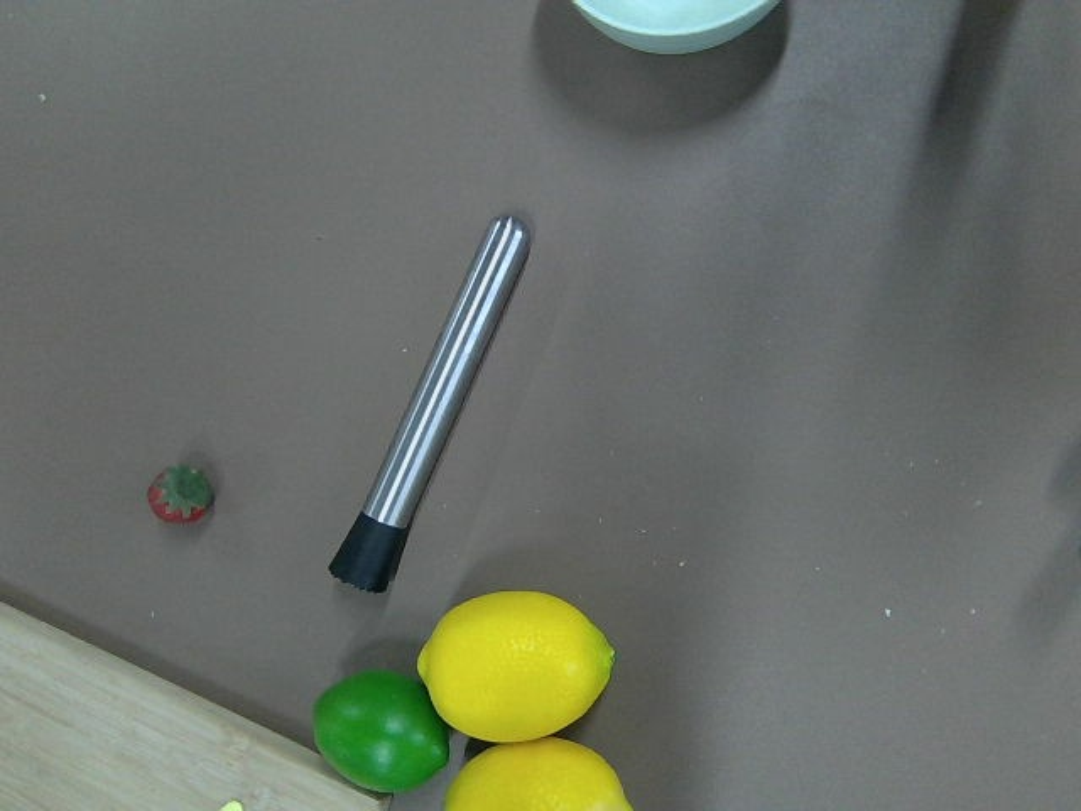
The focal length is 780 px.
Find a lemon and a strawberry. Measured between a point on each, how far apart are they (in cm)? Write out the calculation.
Lemon: pixel (512, 666), depth ≈ 34.4 cm
Strawberry: pixel (178, 494), depth ≈ 42.1 cm
Gap across the image ≈ 19.5 cm
Depth gap = 42.1 - 34.4 = 7.7 cm
Straight-line distance = √(gap across the image² + depth gap²) = √(19.5² + 7.7²) = 21.0 cm
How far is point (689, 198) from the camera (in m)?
0.405
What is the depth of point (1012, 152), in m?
0.375
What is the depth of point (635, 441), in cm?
39.8
